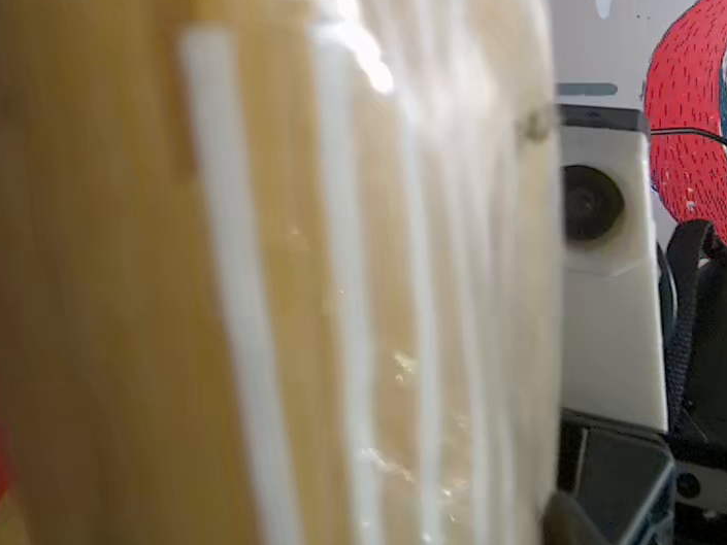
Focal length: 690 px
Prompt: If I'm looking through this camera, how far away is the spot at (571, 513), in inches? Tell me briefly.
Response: The z-distance from the camera to the spot at (571, 513) is 3.7 inches.

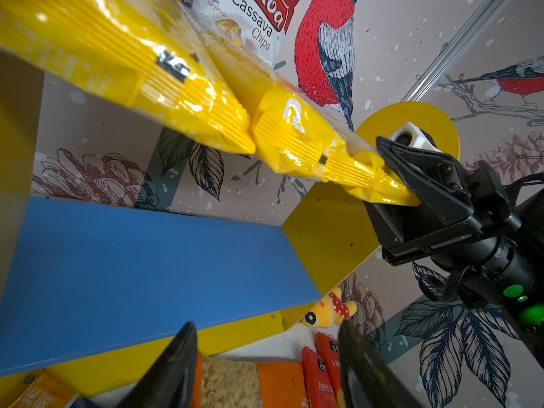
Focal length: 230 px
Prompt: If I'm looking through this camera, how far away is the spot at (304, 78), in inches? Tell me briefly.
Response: The z-distance from the camera to the spot at (304, 78) is 23.0 inches.

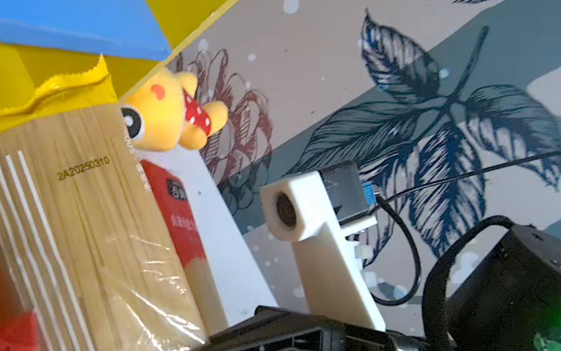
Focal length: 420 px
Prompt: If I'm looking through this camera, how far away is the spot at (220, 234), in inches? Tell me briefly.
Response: The z-distance from the camera to the spot at (220, 234) is 22.0 inches.

